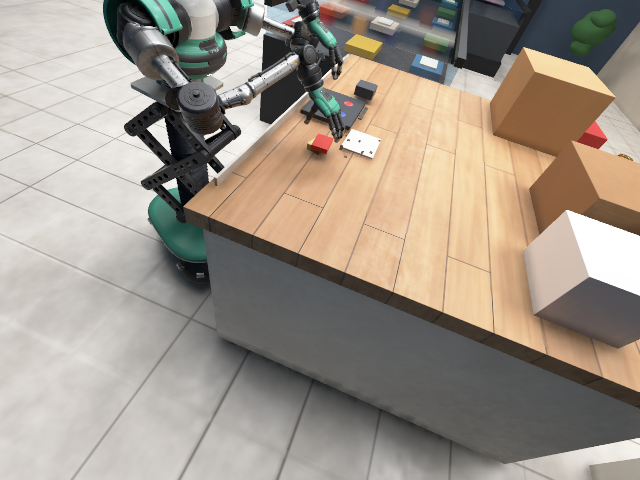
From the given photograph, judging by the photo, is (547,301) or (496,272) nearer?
(547,301)

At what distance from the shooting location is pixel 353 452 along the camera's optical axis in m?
1.262

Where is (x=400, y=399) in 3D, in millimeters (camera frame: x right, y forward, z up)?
(328, 1255, -650)

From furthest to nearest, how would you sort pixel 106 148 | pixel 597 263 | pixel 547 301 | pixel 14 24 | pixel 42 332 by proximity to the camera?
pixel 14 24 → pixel 106 148 → pixel 42 332 → pixel 547 301 → pixel 597 263

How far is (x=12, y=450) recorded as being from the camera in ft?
3.529

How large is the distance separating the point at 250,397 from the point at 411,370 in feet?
2.311

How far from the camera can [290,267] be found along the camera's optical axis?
0.903 m

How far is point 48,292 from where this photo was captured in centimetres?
145.8

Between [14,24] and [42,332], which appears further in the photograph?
[14,24]

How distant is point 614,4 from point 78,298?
30.042 ft

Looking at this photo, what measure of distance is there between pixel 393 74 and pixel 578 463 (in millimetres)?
2180

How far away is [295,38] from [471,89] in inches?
171.95

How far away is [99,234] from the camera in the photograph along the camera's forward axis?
1.721m

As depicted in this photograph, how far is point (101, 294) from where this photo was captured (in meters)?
1.499

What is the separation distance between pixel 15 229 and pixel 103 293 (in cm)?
66.6

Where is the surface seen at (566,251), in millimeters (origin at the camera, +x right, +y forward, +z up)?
(625, 781, -29)

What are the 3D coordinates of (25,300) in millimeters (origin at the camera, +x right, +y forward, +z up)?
(-1353, 1414, -278)

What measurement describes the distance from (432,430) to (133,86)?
1.794m

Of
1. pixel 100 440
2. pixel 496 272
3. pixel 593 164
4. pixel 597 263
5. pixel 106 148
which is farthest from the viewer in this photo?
pixel 106 148

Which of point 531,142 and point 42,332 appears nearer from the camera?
point 42,332

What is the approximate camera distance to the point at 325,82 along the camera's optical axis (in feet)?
5.155

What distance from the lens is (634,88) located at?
521.2 centimetres

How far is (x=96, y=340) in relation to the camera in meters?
1.359
